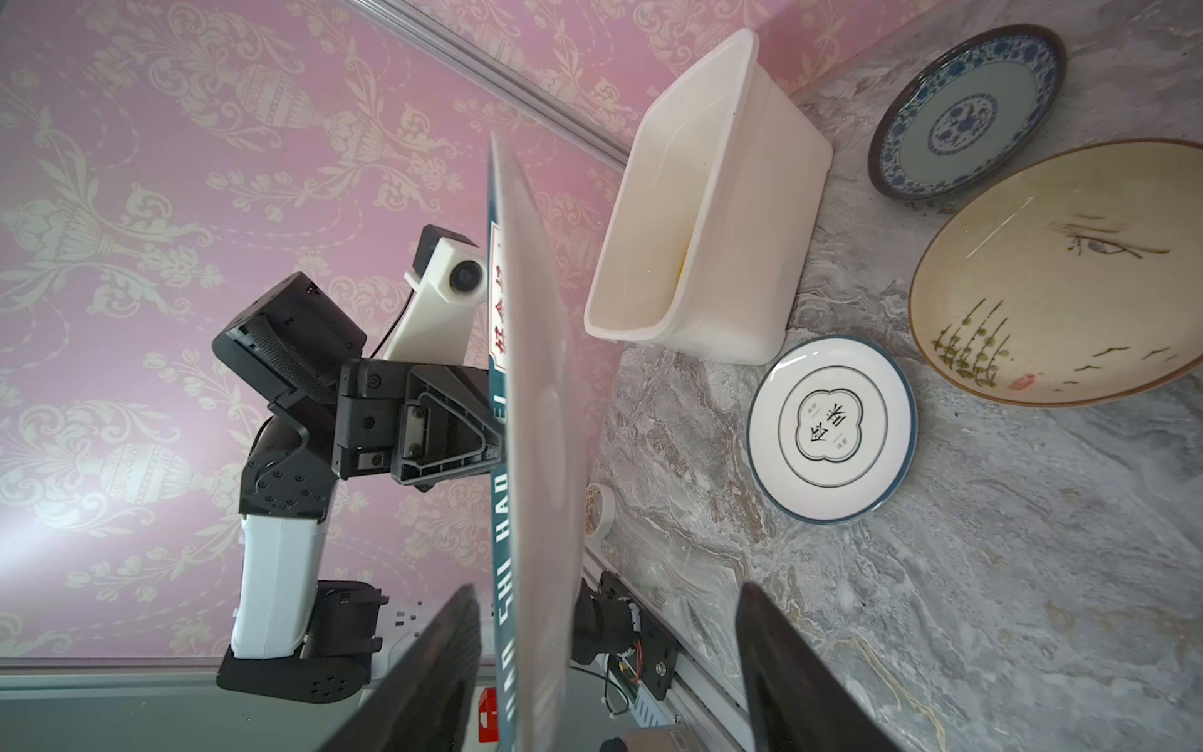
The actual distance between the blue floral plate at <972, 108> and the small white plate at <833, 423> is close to 306 mm.
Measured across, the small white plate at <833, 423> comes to 173 mm.
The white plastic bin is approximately 271 mm in width.
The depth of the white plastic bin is 433 mm.
